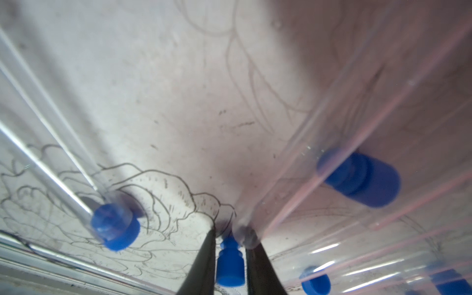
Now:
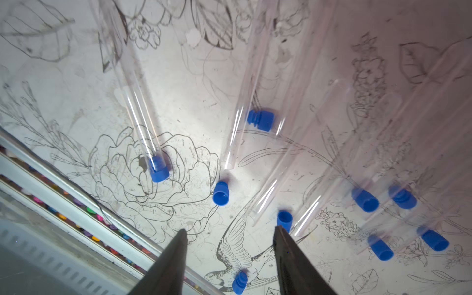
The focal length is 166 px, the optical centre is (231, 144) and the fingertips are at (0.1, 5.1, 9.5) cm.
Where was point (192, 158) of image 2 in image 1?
[184, 206]
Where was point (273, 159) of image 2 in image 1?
[334, 221]
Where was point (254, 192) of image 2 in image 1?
[282, 250]
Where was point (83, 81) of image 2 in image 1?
out of view
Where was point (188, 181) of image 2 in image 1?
[176, 231]
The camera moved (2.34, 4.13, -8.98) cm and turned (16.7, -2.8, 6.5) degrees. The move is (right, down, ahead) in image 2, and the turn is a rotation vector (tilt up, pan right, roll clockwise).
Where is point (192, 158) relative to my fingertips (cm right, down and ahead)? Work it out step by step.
Same point in image 1: (184, 206)
Lens distortion: small
With the camera's turn undone = (184, 206) rotated by (-16.7, 2.8, -6.5) degrees = (197, 274)
Parallax in y = 274 - 158 = 116 px
Pixels from centre = 274 - 144 = 130 px
Depth = (focal length × move down - pixels from centre × move ahead) / parallax = (166 × 4.13 - 130 × (-8.98)) / 116 = (685.58 - (-1167.4)) / 116 = 1852.98 / 116 = 16.0 cm
Right of the camera = (x - centre x) × depth / focal length = (192 - 231) × 16.0 / 166 = -3.8 cm
Down from the camera = (y - centre y) × depth / focal length = (158 - 144) × 16.0 / 166 = 1.3 cm
Offset = (right, down, depth) - fingertips = (-3.8, 1.3, 16.0) - (0.1, 5.1, 9.5) = (-3.9, -3.8, 6.5) cm
Between the fingers? no
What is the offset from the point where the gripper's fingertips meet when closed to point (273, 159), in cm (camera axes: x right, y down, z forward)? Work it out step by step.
Same point in image 1: (334, 221)
Lens distortion: small
With the camera's turn undone = (334, 221) rotated by (-16.7, 2.8, -6.5) degrees = (382, 279)
Parallax in y = 279 - 159 = 120 px
Pixels from centre = 279 - 144 = 135 px
Depth = (focal length × move down - pixels from centre × move ahead) / parallax = (166 × 4.13 - 135 × (-8.98)) / 120 = (685.58 - (-1212.3)) / 120 = 1897.88 / 120 = 15.8 cm
Right of the camera = (x - centre x) × depth / focal length = (273 - 231) × 15.8 / 166 = 4.0 cm
Down from the camera = (y - centre y) × depth / focal length = (159 - 144) × 15.8 / 166 = 1.4 cm
Offset = (right, down, depth) - fingertips = (4.0, 1.4, 15.8) - (0.1, 5.1, 9.5) = (3.9, -3.7, 6.3) cm
Between the fingers? no
